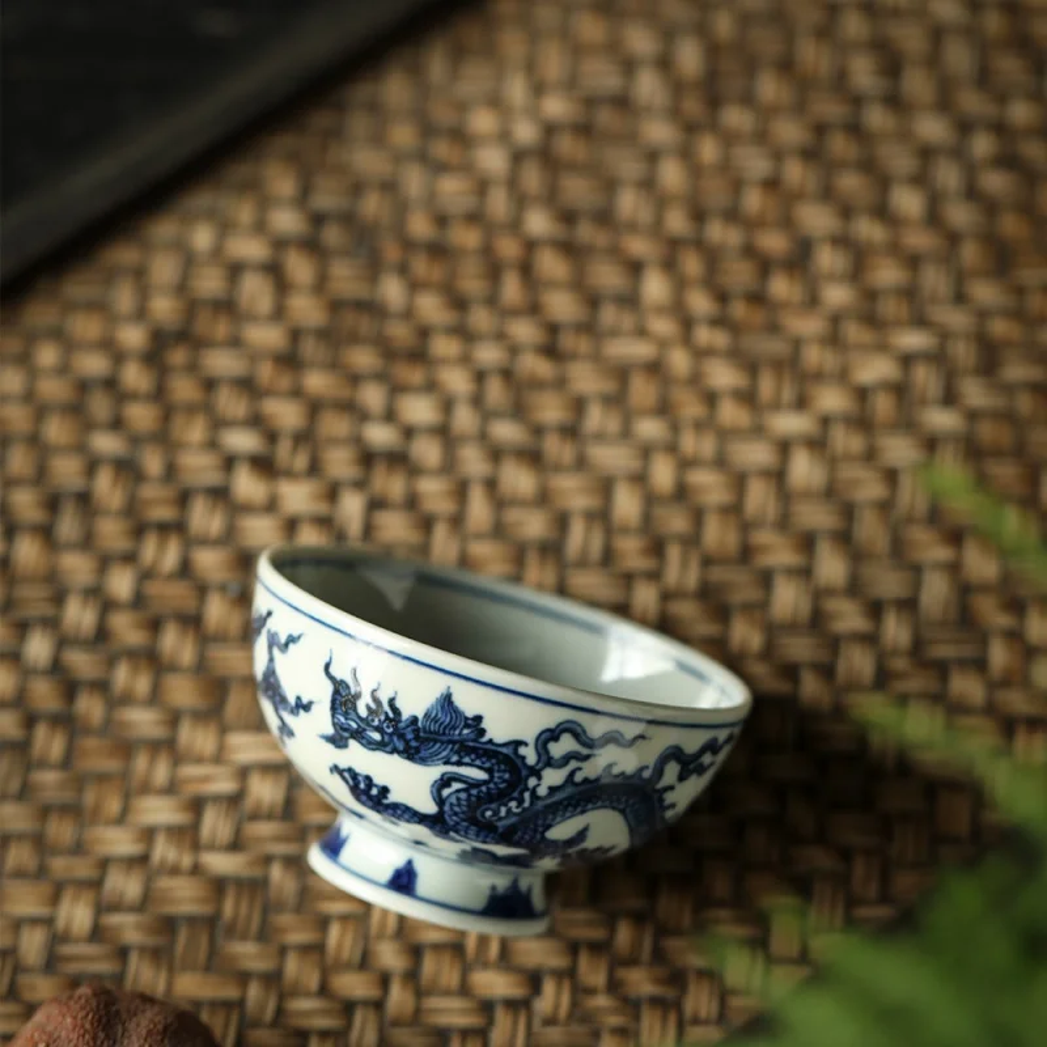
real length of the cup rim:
74 mm
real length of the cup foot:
38 mm
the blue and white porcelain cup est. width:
66 mm
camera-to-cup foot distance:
312 mm
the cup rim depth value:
284 mm
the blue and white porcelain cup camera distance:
285 mm
